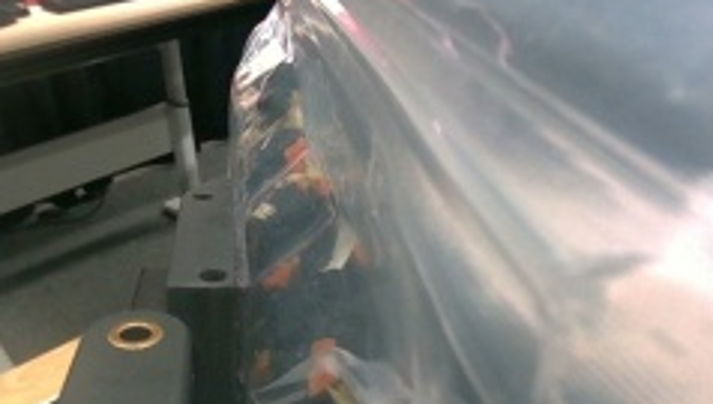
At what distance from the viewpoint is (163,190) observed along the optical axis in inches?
90.00

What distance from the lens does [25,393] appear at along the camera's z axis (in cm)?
41.4

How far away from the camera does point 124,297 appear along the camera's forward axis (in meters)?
1.688

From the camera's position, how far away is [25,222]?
204.4cm

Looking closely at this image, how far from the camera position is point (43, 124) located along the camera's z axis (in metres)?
1.996

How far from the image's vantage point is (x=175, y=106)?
6.173ft

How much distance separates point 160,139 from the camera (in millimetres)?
1922

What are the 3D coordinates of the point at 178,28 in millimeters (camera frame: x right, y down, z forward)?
(-365, -353, 1311)

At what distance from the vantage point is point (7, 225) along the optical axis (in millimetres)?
1990

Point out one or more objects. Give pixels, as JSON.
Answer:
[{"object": "bag", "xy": [588, 196]}]

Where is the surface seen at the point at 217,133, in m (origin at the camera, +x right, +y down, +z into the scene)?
(-0.566, -0.276, 2.597)

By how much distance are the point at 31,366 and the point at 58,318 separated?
1.285 meters
